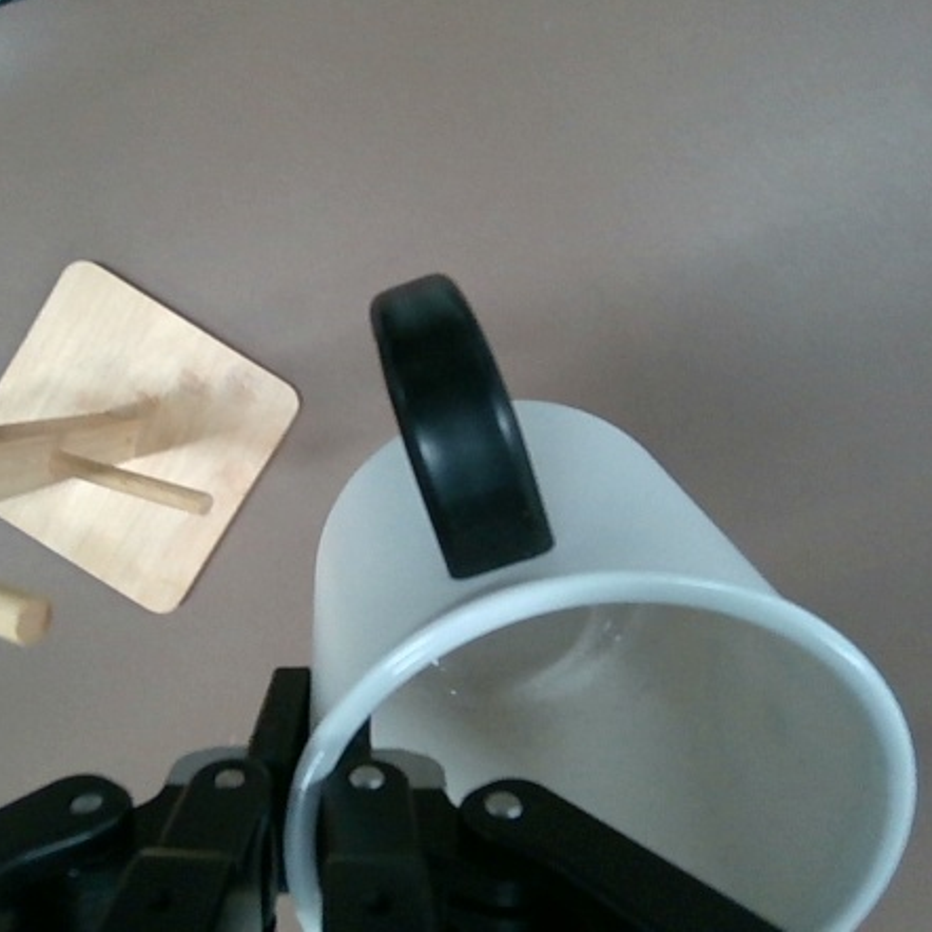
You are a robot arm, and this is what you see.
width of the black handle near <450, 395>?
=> around 16 mm
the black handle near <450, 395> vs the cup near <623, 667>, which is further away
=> the cup
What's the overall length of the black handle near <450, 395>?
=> around 45 mm
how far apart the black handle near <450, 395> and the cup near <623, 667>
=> around 118 mm
